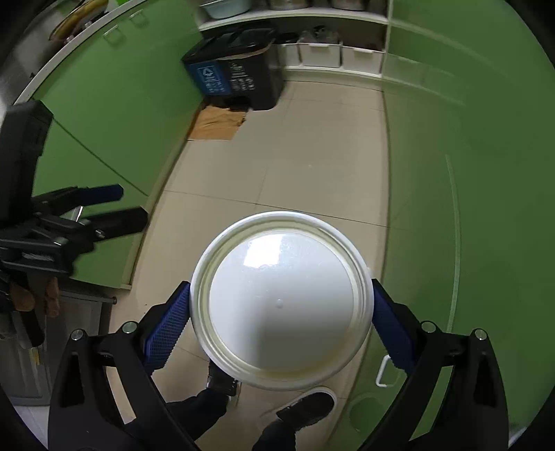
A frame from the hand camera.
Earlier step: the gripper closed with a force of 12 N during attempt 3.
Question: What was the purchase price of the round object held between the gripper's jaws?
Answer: The price of that object cannot be determined from the photo.

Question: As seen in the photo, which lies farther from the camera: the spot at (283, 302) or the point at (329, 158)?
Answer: point at (329, 158)

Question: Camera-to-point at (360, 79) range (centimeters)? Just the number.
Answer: 86.2

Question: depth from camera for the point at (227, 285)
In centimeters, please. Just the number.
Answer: 10.8

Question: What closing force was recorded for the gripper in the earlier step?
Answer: 12 N

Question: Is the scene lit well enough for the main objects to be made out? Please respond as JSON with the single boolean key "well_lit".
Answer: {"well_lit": true}

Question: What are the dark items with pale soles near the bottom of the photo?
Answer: They are a person's shoes.

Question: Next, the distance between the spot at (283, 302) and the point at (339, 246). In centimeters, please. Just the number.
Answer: 4.1

